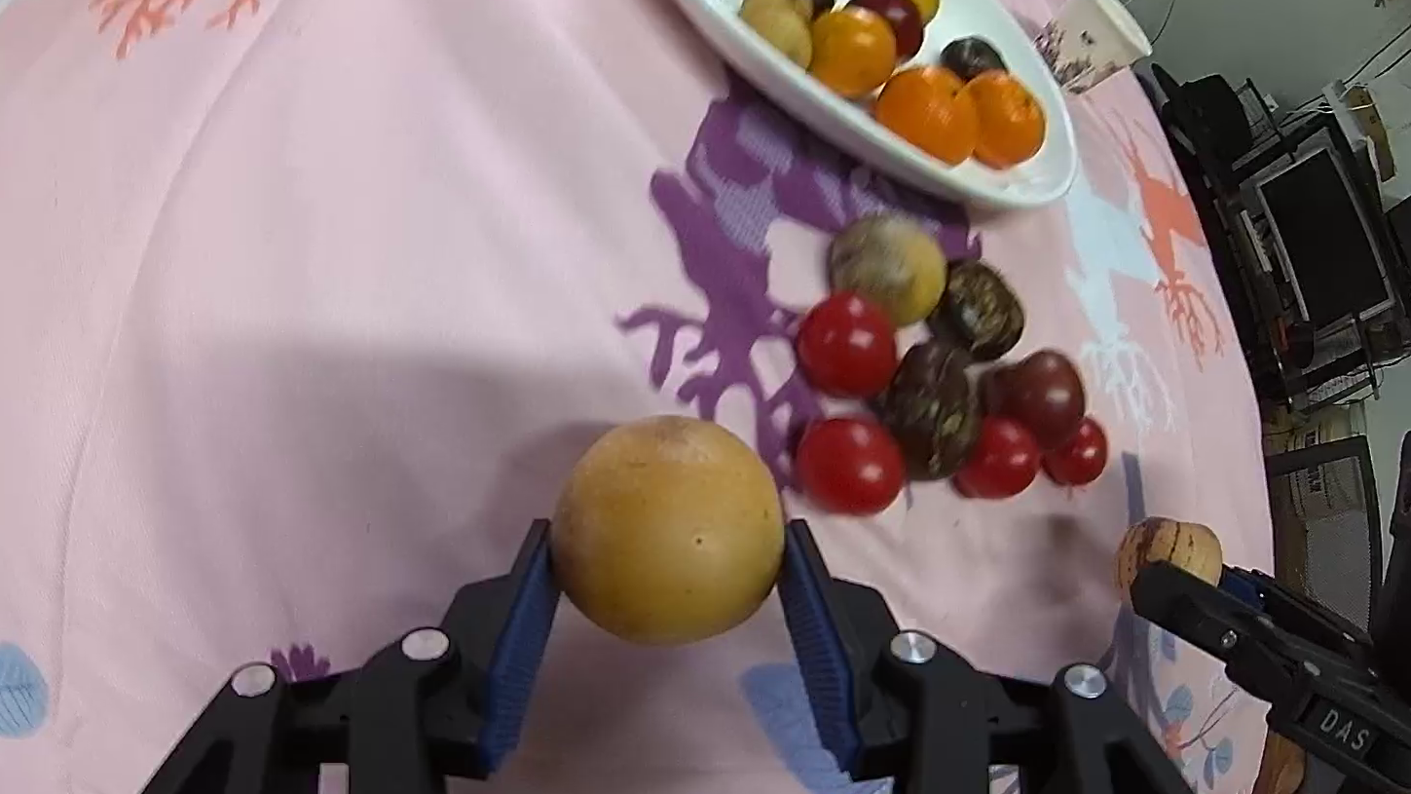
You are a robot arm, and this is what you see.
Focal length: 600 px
### Which would a tape measure from the camera show a bigger reading for, the round yellow-tan smooth-skinned fruit seen at (669,533) or the paper cup?
the paper cup

### If the image were flipped only top to bottom, which side of the round yellow-tan smooth-skinned fruit seen at (669,533) would the paper cup be on, left or right?
right

### In standard pixel coordinates, does the paper cup have a smaller x-coordinate than the round yellow-tan smooth-skinned fruit seen at (669,533)?
no

### If a photographer sorted just the paper cup and the round yellow-tan smooth-skinned fruit seen at (669,533) into near and far layers, would the round yellow-tan smooth-skinned fruit seen at (669,533) go in the background or the foreground?
the foreground

### If you cropped rows off the bottom of the photo one at a time, which of the paper cup or the round yellow-tan smooth-skinned fruit seen at (669,533) would disappear first?
the round yellow-tan smooth-skinned fruit

### Zoomed in at the bottom of this image and scrolling up, which of the paper cup or the round yellow-tan smooth-skinned fruit seen at (669,533) comes into view first?
the round yellow-tan smooth-skinned fruit

